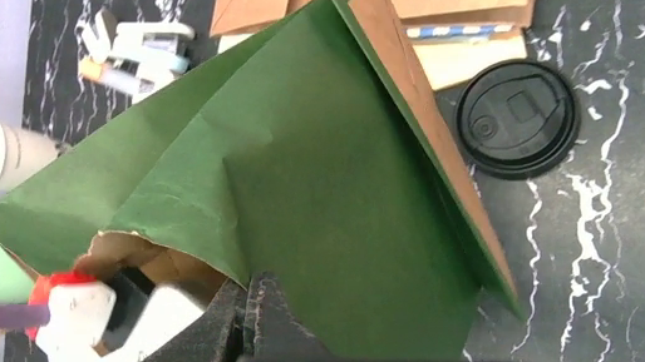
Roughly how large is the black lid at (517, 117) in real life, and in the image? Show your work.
Physical size ≈ 8.6 cm
Opposite edges: (517, 60), (517, 178)
Size in pixels = 178 − 60 = 118 px
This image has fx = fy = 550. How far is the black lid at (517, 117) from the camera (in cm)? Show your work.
Distance from the camera = focal length × physical size / size in pixels = 550 × 8.6 / 118 = 40.1 cm
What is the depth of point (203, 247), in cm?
13.3
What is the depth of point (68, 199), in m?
0.177
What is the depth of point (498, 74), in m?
0.404
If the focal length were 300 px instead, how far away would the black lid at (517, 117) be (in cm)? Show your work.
Distance from the camera = focal length × physical size / size in pixels = 300 × 8.6 / 118 = 21.9 cm
